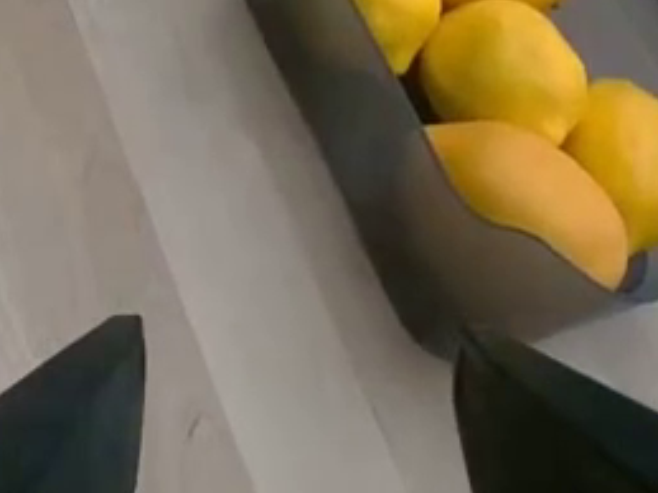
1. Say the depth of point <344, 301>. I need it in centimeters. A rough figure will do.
Approx. 28 centimeters
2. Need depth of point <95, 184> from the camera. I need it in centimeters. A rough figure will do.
Approx. 26 centimeters
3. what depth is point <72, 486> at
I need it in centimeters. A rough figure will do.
Approx. 7 centimeters
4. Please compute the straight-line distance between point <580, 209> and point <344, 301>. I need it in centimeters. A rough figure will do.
Approx. 8 centimeters
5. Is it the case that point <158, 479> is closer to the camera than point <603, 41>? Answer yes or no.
Yes
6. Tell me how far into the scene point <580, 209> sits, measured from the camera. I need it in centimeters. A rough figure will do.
Approx. 25 centimeters
